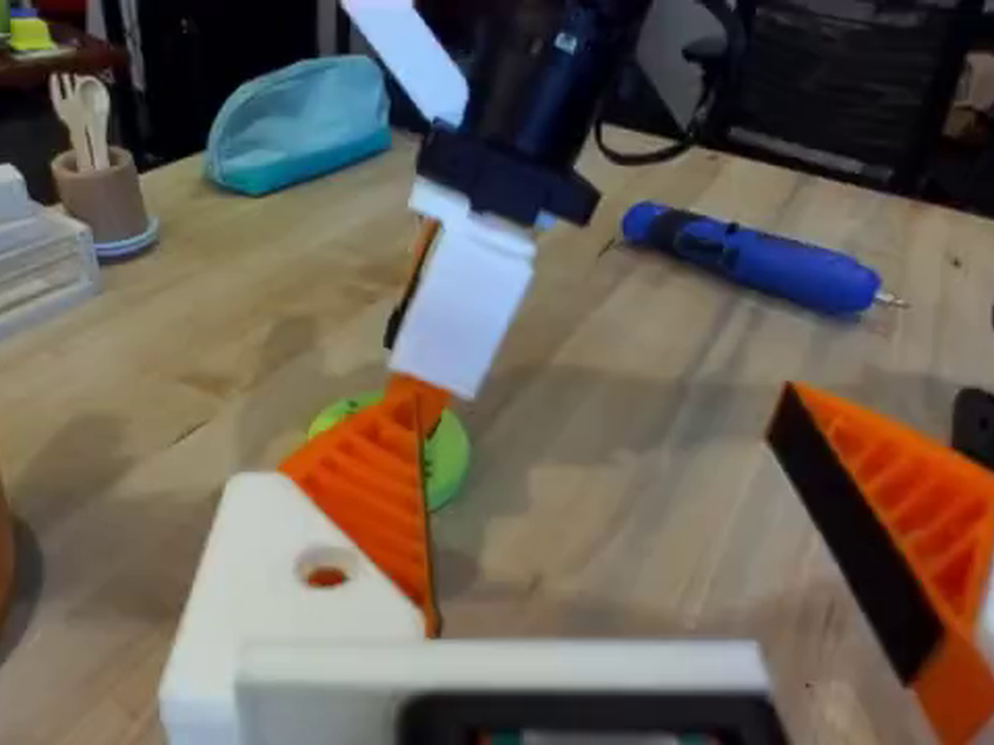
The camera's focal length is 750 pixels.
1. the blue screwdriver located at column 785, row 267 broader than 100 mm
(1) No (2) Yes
1
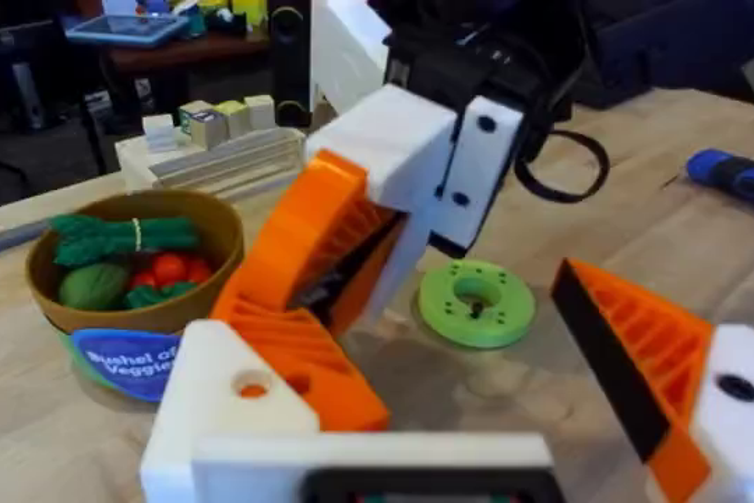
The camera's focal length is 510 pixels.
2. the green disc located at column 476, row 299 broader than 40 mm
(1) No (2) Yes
2
